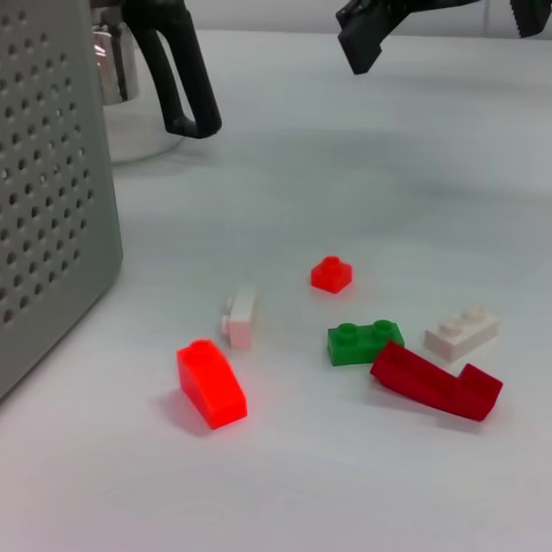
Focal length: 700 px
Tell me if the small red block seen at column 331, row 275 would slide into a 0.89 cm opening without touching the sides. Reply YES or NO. NO
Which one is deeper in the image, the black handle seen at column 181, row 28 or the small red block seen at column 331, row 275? The black handle
